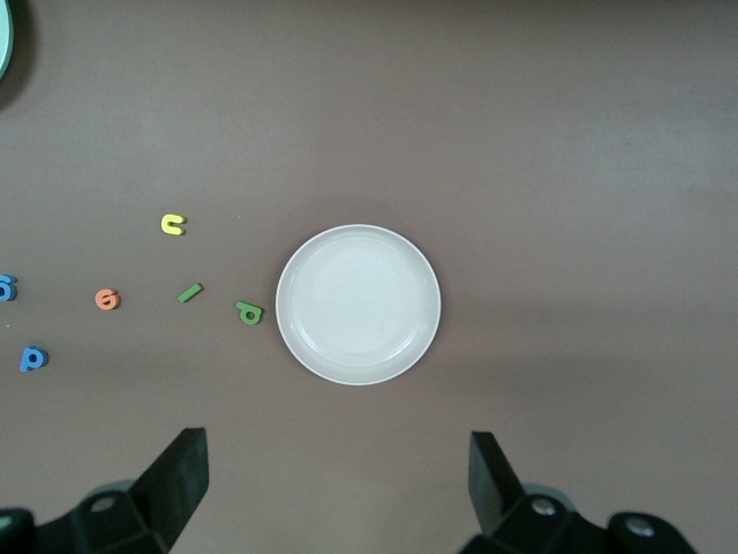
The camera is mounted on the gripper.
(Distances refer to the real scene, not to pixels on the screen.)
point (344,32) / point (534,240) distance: 33.5 cm
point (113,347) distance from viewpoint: 56.7 cm
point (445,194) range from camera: 54.3 cm
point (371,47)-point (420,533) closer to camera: point (371,47)
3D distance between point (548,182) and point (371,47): 26.4 cm
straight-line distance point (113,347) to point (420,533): 48.0 cm
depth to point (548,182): 54.2 cm
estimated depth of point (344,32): 51.3 cm
